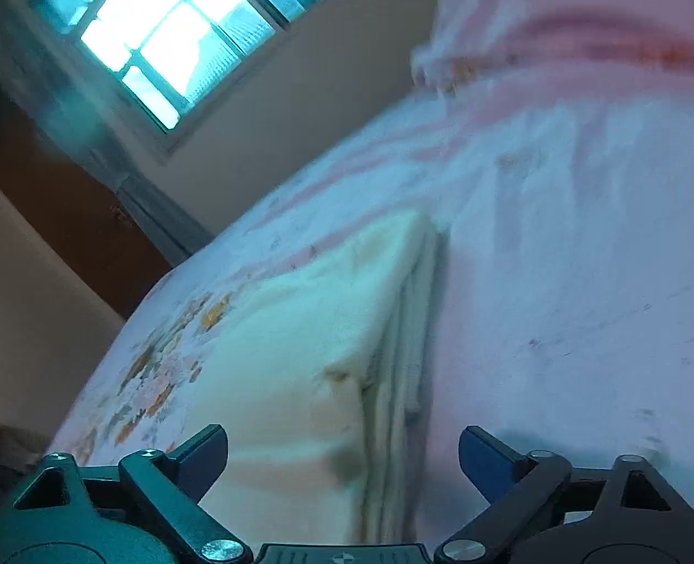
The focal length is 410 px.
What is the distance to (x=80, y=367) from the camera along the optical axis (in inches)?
87.02

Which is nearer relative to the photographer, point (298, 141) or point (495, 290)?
point (495, 290)

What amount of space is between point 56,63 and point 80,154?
58.2 centimetres

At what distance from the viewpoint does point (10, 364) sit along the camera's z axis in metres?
1.79

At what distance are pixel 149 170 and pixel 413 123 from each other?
5.635ft

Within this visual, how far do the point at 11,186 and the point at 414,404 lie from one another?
3026 mm

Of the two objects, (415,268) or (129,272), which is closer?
(415,268)

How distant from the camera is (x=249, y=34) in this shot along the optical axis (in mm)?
1565

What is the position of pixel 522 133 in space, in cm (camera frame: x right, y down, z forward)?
(15.0, -13.2, 31.6)

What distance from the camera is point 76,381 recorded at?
214.5cm

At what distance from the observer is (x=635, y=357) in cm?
12.5

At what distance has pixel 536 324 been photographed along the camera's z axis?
0.17 metres

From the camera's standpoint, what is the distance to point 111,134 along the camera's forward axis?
5.796ft

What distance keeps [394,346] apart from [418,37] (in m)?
1.52

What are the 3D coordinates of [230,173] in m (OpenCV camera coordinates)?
(-0.538, -0.518, 1.820)

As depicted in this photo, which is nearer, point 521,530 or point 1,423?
point 521,530

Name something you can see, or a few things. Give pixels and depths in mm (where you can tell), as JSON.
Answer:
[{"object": "window", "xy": [179, 28]}, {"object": "dark door", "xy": [63, 211], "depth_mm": 2083}]

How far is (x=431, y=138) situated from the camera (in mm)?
482
